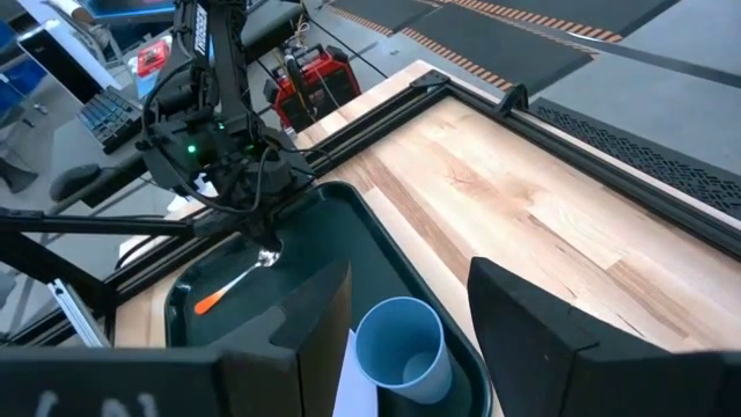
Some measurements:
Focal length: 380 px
Based on the hand-eye camera, up or down to aim at the cup?
Down
What's the approach-axis offset to the cup from the fingertips? Round it. Write numbers in words.
Twenty-three centimetres
